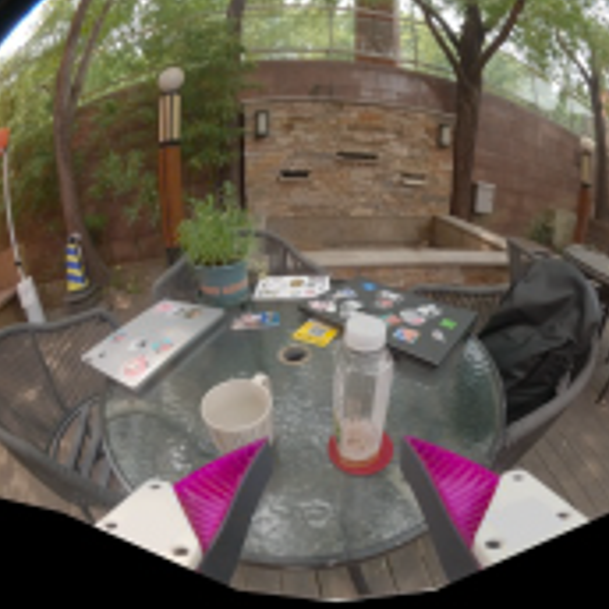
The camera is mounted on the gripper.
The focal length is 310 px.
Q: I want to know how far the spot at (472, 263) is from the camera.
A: 203.1 centimeters
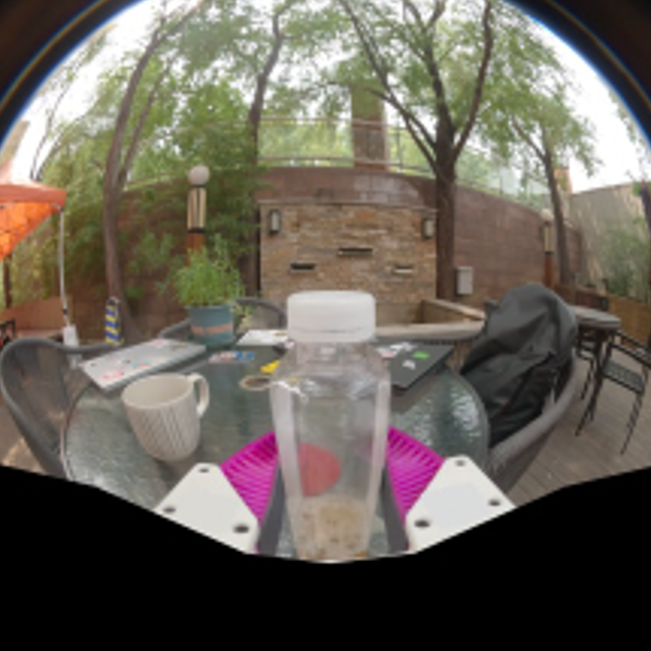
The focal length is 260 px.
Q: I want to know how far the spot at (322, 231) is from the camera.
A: 340.8 centimeters
